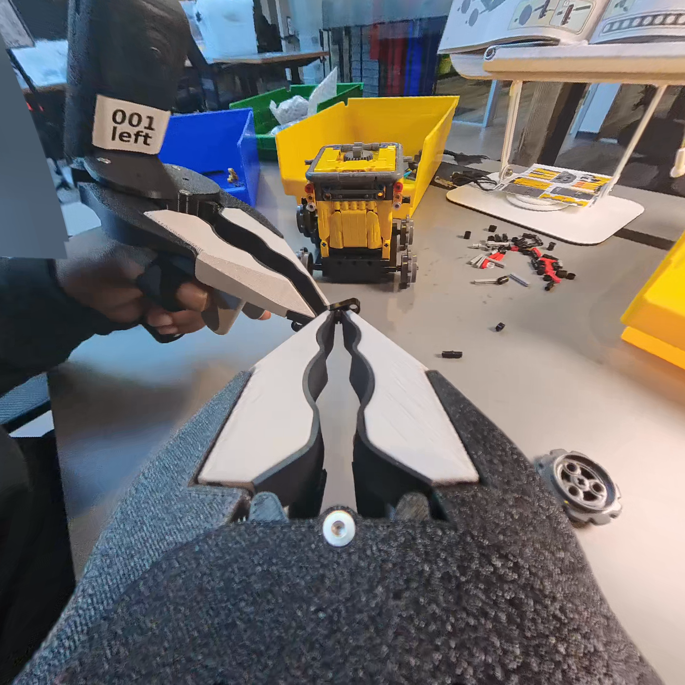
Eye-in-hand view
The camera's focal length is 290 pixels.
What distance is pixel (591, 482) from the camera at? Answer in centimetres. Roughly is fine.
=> 16
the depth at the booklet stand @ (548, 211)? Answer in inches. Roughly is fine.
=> 16
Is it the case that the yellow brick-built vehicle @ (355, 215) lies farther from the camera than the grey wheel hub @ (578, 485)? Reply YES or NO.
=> YES
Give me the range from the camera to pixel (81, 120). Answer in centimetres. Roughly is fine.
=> 15
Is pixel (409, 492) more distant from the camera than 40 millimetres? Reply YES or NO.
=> YES
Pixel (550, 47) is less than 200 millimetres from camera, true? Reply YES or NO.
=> NO
